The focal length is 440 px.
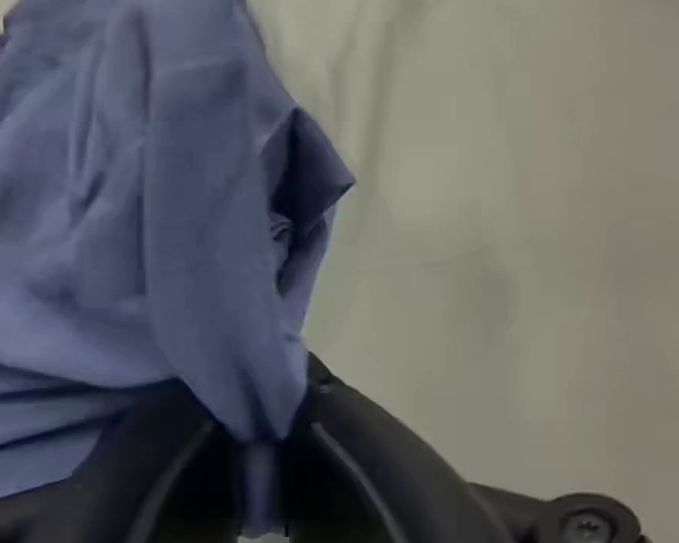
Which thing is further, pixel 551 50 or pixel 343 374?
pixel 551 50

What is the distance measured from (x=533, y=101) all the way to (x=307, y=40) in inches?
5.02

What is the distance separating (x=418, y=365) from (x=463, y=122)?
115mm

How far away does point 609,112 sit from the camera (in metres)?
0.20

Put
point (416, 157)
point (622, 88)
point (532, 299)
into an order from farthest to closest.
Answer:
1. point (622, 88)
2. point (416, 157)
3. point (532, 299)

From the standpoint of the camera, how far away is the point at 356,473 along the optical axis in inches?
3.00

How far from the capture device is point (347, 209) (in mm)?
168

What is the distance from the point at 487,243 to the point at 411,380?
2.34 inches

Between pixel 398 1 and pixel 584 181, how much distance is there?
16.6 centimetres

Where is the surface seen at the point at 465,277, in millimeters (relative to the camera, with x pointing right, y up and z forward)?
(45, -3, 157)

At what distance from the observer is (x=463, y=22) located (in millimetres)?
238

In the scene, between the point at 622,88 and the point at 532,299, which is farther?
the point at 622,88

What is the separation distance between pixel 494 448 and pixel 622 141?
0.16 meters

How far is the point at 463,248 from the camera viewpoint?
0.16 meters

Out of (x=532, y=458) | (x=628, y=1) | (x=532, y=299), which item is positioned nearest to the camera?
(x=532, y=458)

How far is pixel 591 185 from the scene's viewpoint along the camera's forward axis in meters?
0.18

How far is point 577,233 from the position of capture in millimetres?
167

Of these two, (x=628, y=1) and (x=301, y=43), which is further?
(x=628, y=1)

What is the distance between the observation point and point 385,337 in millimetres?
146

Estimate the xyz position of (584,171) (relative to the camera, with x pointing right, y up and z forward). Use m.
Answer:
(0.115, 0.039, 0.183)

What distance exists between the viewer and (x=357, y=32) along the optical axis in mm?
226

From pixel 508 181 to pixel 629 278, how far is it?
0.07m

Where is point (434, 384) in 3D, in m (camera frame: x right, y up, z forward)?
(0.031, -0.036, 0.139)
